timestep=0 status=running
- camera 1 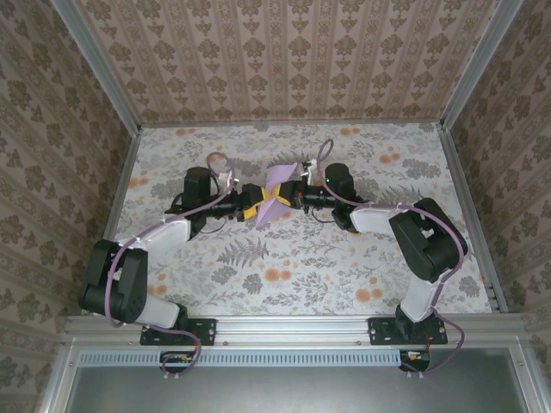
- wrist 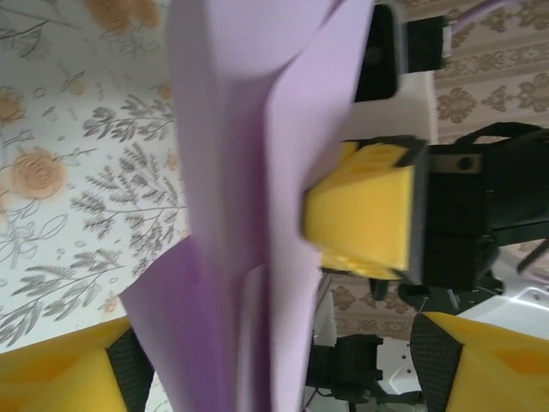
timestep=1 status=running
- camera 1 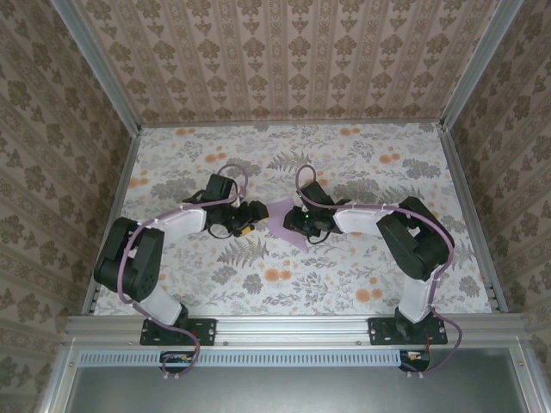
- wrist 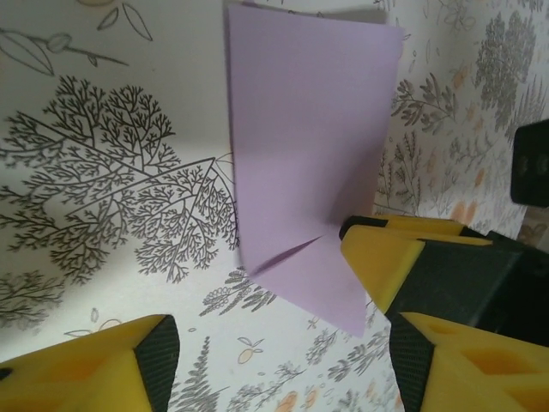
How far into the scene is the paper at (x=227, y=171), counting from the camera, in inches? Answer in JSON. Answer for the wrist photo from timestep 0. {"answer_in": 3.2}
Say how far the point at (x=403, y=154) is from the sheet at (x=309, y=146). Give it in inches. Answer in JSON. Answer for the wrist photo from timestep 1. {"answer_in": 3.7}
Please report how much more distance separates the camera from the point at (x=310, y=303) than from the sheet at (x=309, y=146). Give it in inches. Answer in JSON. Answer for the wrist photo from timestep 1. {"answer_in": 1.5}
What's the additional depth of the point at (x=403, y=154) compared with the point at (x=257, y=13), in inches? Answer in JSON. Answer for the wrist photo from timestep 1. {"answer_in": 3.9}
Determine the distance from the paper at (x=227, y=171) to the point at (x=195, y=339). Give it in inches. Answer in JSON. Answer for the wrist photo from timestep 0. {"answer_in": 1.7}
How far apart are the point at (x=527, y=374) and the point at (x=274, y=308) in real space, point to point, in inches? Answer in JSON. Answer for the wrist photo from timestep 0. {"answer_in": 2.1}
